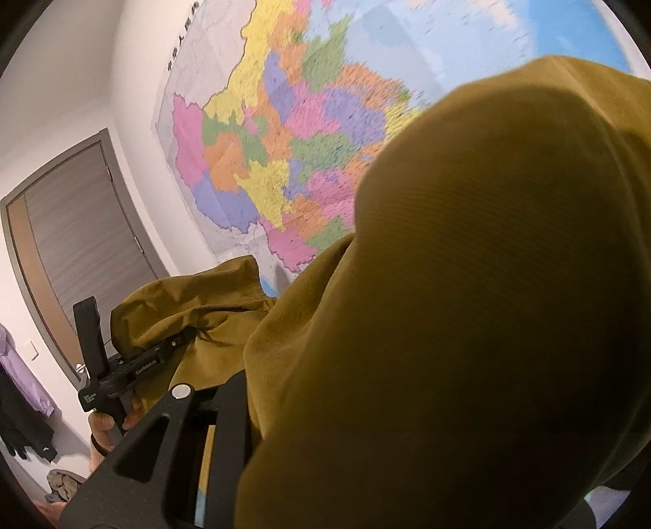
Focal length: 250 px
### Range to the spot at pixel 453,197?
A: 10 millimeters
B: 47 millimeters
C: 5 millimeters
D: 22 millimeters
B: 47 millimeters

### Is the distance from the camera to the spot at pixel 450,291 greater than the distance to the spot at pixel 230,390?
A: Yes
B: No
B: No

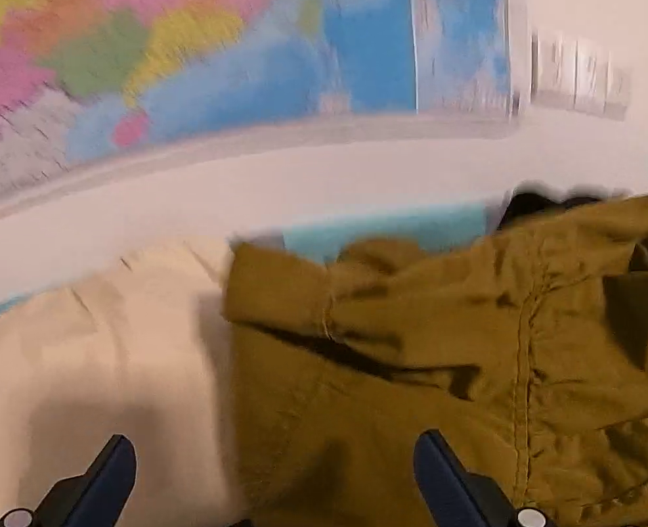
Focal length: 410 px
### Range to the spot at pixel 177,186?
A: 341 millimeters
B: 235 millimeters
A: 341 millimeters

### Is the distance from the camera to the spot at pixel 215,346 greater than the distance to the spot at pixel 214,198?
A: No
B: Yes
A: No

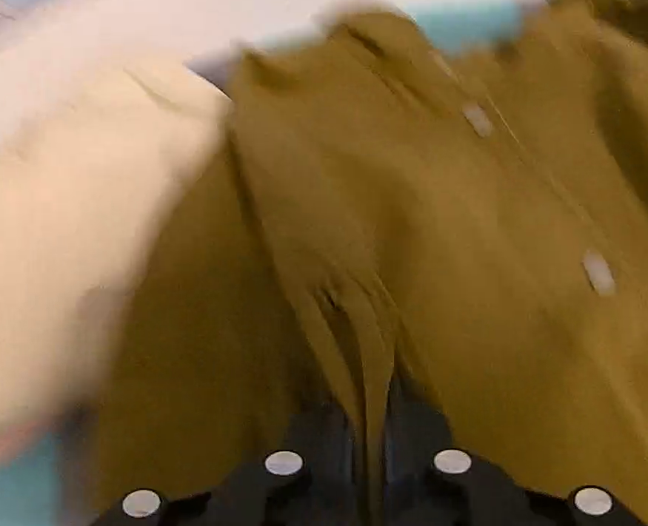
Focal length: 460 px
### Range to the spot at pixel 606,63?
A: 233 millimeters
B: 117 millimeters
A: 233 millimeters

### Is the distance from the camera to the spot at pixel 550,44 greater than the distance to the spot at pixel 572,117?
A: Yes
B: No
A: Yes

